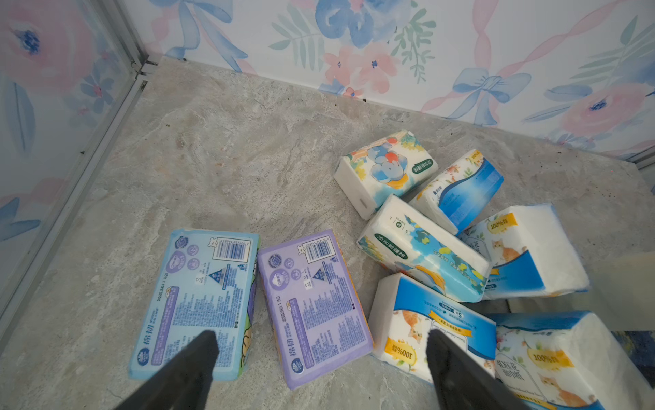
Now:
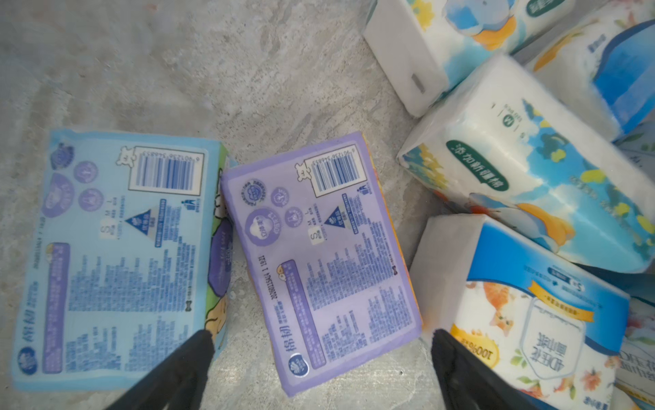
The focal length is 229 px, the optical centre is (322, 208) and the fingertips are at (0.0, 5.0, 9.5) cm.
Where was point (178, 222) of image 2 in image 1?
[235, 276]
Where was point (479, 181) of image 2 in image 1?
[394, 254]
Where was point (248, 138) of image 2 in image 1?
[267, 232]
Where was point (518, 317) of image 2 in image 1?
[424, 331]
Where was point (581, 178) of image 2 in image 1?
[439, 251]
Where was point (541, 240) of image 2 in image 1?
[435, 288]
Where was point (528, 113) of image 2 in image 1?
[408, 221]
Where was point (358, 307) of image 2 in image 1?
[332, 328]
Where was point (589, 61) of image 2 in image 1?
[434, 198]
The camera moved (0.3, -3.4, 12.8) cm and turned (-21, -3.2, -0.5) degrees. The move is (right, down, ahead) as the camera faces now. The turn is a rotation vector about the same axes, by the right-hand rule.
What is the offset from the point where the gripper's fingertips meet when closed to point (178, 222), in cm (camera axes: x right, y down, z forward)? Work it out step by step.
Match in image 1: (235, 276)
Lens distortion: small
Corrected for the turn = (235, 276) rotated by (21, 3.2, 0.5) degrees = (252, 189)
Shift in x = 252 - 178 = 74 px
Pixels from centre = 252 - 322 = -70 px
Depth = (focal length * move right - pixels from centre * move ahead) / shift = (229 * 0.3 - (-70) * 12.8) / 74 = (68.7 - (-896)) / 74 = 964.7 / 74 = 13.0 cm
Right of the camera = (x - centre x) * depth / focal length = (178 - 322) * 13.0 / 229 = -8.2 cm
Down from the camera = (y - centre y) * depth / focal length = (222 - 208) * 13.0 / 229 = 0.8 cm
Offset = (right, down, depth) - fingertips = (-8.2, 0.8, 13.0) - (0.0, 5.0, 9.5) = (-8.2, -4.2, 3.5) cm
Would the fingertips close on that exact spot? no
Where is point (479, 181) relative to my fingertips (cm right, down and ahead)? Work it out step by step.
Match in image 1: (394, 254)
Lens distortion: small
Corrected for the turn = (394, 254) rotated by (21, 3.2, 0.5) degrees = (408, 170)
Shift in x = 408 - 479 = -71 px
Pixels from centre = 408 - 322 = 86 px
Depth = (focal length * move right - pixels from centre * move ahead) / shift = (229 * 0.3 - 86 * 12.8) / (-71) = (68.7 - 1100.8) / (-71) = -1032.1 / (-71) = 14.5 cm
Right of the camera = (x - centre x) * depth / focal length = (479 - 322) * 14.5 / 229 = 9.9 cm
Down from the camera = (y - centre y) * depth / focal length = (181 - 208) * 14.5 / 229 = -1.7 cm
Offset = (right, down, depth) - fingertips = (9.9, -1.7, 14.5) - (0.0, 5.0, 9.5) = (9.9, -6.7, 5.0) cm
Would the fingertips close on that exact spot? no
